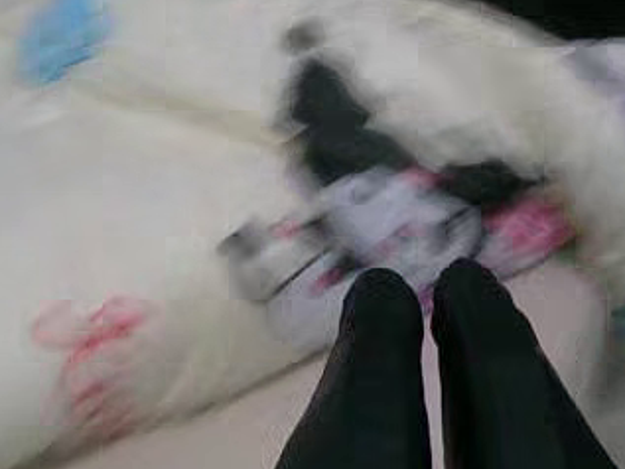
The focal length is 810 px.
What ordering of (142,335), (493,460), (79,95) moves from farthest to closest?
(79,95)
(142,335)
(493,460)

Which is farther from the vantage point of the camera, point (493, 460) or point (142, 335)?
point (142, 335)

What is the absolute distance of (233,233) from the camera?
442 millimetres

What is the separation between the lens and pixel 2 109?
547mm

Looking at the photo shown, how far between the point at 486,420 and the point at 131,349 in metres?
0.368

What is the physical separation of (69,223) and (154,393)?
4.03 inches

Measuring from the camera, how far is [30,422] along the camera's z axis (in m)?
0.405

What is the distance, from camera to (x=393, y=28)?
0.513m

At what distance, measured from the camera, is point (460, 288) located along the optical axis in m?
0.095

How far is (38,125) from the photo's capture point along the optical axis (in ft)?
1.714

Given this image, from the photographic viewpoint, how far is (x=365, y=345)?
0.085 meters

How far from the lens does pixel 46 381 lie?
0.402m

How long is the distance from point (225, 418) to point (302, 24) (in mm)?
254

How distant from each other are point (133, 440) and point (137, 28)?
268 millimetres

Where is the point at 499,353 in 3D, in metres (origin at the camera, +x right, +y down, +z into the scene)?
(0.018, 0.011, 0.077)

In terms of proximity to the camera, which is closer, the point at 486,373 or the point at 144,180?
the point at 486,373

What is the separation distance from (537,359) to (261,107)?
1.421ft

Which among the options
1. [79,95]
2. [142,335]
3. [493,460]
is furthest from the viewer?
[79,95]

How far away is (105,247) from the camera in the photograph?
0.434 metres

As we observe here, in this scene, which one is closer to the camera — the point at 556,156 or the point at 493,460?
the point at 493,460

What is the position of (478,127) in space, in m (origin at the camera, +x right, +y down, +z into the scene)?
(0.104, -0.067, 0.495)

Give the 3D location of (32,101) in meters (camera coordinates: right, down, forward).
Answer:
(-0.187, -0.090, 0.545)

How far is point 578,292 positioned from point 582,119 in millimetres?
129
